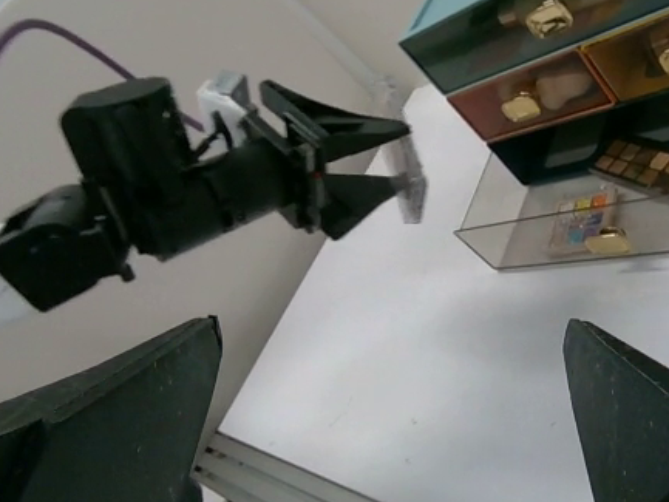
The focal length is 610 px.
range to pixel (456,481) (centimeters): 52
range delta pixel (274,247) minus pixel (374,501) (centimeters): 45
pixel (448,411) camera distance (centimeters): 58
